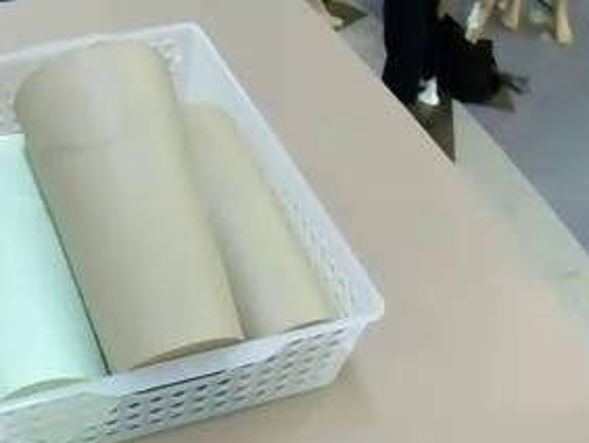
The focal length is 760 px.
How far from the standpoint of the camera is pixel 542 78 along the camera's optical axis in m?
2.538

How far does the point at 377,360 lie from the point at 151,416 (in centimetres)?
14.6

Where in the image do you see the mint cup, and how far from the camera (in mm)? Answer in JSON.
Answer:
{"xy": [15, 274], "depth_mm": 352}

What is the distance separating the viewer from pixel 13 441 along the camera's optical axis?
332 mm

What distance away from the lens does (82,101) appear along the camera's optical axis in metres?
0.347

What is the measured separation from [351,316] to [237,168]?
114 millimetres

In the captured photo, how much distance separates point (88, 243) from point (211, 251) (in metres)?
0.057

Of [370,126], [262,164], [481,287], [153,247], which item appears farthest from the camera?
[370,126]

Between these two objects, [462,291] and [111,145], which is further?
[462,291]

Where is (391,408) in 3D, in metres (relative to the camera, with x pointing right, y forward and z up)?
(0.057, 0.420, -0.104)

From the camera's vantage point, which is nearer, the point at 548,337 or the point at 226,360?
the point at 226,360

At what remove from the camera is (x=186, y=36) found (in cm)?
53.8

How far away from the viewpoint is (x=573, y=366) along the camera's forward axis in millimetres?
462

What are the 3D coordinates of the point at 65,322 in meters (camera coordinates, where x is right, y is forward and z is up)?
(-0.107, 0.344, -0.047)

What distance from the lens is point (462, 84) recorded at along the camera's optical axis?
7.669 ft

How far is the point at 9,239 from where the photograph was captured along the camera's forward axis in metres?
0.362

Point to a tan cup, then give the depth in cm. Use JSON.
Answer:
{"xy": [126, 201], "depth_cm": 33.6}

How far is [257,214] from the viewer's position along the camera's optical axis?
0.412m

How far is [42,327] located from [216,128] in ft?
0.530
